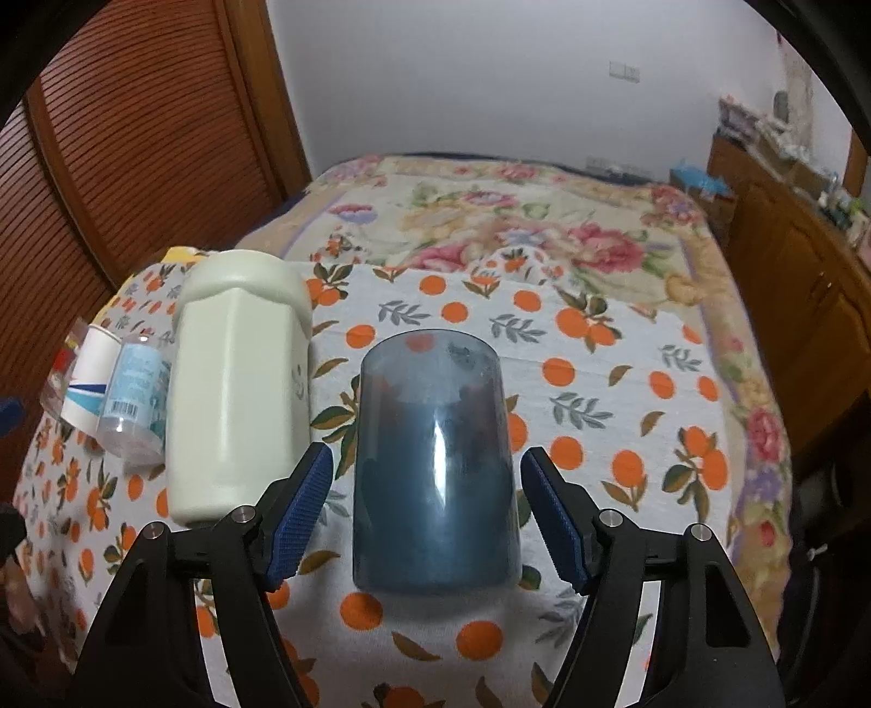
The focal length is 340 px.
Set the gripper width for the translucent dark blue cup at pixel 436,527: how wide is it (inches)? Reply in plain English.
The real width of the translucent dark blue cup at pixel 436,527 is roughly 2.2 inches.
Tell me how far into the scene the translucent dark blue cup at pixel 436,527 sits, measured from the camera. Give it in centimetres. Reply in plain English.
The camera is separated from the translucent dark blue cup at pixel 436,527 by 9.5 centimetres.
